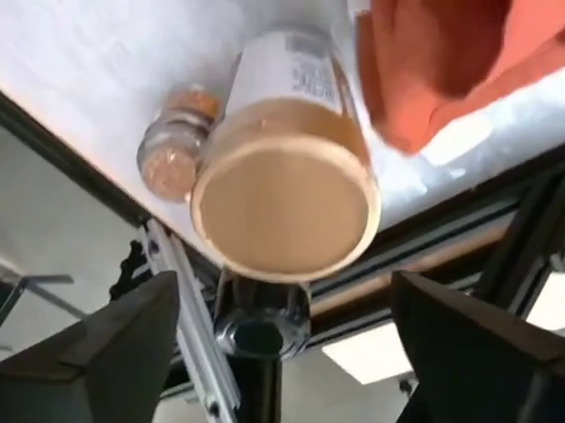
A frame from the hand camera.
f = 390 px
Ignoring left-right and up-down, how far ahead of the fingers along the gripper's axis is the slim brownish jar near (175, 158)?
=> roughly 0.081 metres
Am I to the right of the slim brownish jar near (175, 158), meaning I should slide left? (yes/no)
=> yes
